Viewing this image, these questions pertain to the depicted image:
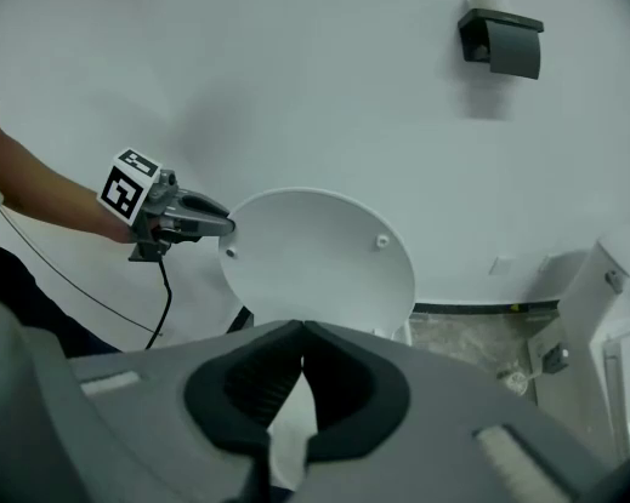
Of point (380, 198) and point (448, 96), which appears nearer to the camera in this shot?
point (448, 96)

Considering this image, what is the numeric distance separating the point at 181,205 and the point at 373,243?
0.28 metres

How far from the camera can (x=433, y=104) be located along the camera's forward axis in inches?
13.22

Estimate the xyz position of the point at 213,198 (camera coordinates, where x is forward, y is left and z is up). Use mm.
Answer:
(821, 515, 263)

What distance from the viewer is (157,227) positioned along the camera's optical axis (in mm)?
203

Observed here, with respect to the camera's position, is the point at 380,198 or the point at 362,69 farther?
the point at 380,198

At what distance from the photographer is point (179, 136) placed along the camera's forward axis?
61.4cm

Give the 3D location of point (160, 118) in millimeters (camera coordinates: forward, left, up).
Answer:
(514, 667, 565)

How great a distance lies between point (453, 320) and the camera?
31.94 inches

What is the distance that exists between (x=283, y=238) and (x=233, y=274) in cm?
13.7

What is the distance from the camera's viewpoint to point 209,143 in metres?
0.61

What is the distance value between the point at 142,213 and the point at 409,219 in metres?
0.68

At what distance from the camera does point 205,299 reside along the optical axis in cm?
86.6

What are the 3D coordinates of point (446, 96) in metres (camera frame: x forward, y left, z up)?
(0.310, -0.336, 0.371)

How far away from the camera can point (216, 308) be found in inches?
36.83

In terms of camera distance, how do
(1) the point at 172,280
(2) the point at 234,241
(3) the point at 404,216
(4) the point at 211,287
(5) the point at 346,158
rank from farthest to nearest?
(4) the point at 211,287, (1) the point at 172,280, (3) the point at 404,216, (5) the point at 346,158, (2) the point at 234,241

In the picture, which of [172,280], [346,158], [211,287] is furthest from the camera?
[211,287]

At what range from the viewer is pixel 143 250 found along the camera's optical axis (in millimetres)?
215

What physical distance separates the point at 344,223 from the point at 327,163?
1.246 feet

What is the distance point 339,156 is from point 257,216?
388mm

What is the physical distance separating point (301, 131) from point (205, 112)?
0.41 m

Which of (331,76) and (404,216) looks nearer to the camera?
(331,76)

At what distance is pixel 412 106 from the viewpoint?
1.170 feet
